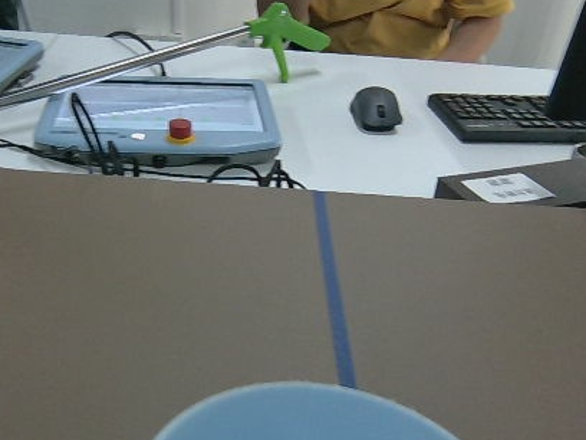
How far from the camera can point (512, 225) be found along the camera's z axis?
0.56m

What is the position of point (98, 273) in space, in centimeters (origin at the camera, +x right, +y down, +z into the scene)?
(-13.3, 3.7, 44.4)

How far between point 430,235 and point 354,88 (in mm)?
563

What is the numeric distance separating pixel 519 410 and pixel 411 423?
203 millimetres

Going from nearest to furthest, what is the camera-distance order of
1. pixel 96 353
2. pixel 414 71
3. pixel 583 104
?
pixel 96 353, pixel 583 104, pixel 414 71

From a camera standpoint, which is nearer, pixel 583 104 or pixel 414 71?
pixel 583 104

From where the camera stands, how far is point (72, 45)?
3.608 ft

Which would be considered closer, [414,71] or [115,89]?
[115,89]

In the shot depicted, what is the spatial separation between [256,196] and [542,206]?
24.9 centimetres

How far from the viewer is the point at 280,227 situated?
520mm

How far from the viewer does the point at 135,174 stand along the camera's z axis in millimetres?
749

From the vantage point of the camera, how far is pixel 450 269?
0.50m

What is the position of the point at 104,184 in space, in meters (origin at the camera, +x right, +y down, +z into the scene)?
(-0.158, -0.030, 0.545)

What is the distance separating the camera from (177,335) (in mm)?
404

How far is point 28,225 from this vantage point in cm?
48.3

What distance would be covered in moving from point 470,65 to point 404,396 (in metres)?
0.94

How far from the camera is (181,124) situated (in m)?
0.77

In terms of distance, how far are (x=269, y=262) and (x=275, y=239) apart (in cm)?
3.1

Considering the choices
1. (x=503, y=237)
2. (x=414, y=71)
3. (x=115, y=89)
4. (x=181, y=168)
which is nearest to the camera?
(x=503, y=237)

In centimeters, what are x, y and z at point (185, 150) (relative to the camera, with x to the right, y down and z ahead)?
(-12.4, -8.1, 76.2)

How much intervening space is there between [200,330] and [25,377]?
10.7 cm

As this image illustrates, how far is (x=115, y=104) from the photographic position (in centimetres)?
85.1
